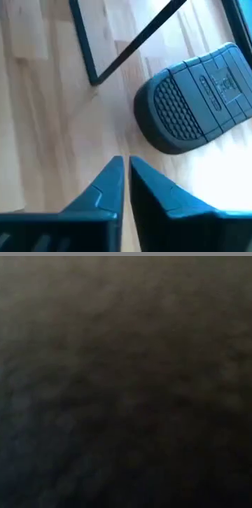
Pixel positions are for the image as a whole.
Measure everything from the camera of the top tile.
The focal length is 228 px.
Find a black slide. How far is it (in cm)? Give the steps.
Position in the image: (202, 98)
Opposite edges: (176, 64), (217, 136)
Size in pixels = sqrt((217 - 176)**2 + (136 - 64)**2) = 83 px
Physical size ~ 8.3 cm
Depth = focal length * physical size / size in pixels = 228 * 8.3 / 83 = 22.8 cm
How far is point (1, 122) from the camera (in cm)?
20.5
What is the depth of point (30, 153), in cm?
21.0
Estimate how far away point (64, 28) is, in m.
0.264
